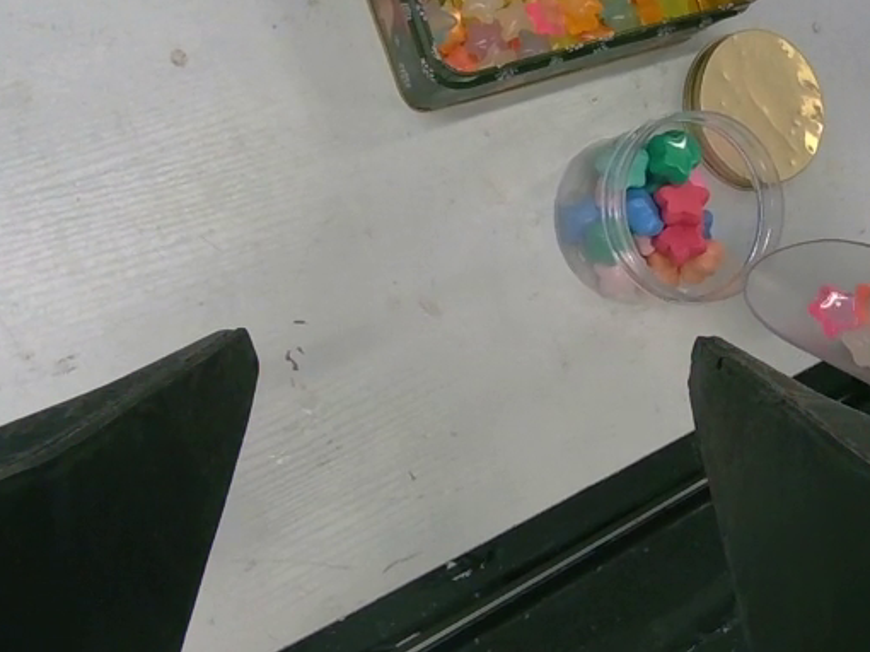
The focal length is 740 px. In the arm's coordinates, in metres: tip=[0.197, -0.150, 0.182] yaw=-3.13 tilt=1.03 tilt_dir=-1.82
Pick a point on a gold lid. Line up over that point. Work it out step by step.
Gold lid: at (753, 103)
Going straight down, the gripper lands at: (327, 338)
Gap right in the image ≈ 0.214 m
Gap up in the image ≈ 0.123 m
Image right, in the arm's axes = (cos(yaw), sin(yaw)) = (cos(-3.13), sin(-3.13)) = (-1.000, -0.012)
Image up, in the arm's axes = (-sin(yaw), cos(yaw)) = (0.012, -1.000)
Move = gap right × image right + gap up × image up = 0.214 × (-1.000, -0.012) + 0.123 × (0.012, -1.000) = (-0.213, -0.126) m
Target = tip + move = (0.197, -0.150) + (-0.213, -0.126) = (-0.016, -0.276) m
Distance to move = √((-0.213)² + (-0.126)²) = 0.247 m
Lined up to begin with (within 0.02 m)? 0.247 ≥ 0.02, so no
